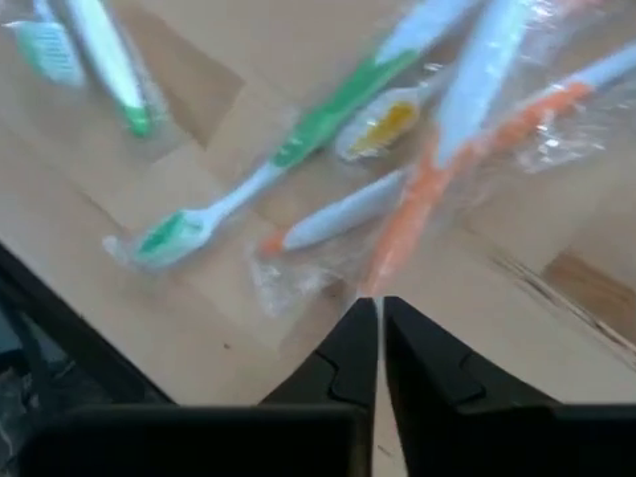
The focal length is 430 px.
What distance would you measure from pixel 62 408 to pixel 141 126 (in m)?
0.125

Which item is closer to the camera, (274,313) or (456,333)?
(456,333)

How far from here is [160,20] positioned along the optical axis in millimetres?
171

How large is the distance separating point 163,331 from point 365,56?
5.50 inches

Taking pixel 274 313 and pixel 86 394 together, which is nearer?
pixel 274 313

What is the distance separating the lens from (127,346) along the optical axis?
0.198 meters

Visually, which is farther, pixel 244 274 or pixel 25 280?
pixel 25 280

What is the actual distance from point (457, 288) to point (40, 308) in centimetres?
19.4

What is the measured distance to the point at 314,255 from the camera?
16.1 cm

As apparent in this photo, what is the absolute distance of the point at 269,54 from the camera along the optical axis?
0.517 feet

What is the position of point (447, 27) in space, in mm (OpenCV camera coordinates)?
(41, -67, 134)

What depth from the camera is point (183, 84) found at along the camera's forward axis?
0.171 metres

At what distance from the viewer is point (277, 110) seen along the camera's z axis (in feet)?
0.522

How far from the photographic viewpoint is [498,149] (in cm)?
13.5

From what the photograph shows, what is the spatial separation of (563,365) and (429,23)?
0.120 m

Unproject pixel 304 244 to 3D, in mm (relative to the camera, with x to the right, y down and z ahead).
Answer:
(-5, 2, 162)

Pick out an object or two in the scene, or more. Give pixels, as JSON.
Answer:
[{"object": "clear wrapper", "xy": [308, 281]}]

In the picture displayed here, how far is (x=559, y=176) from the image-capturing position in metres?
0.129
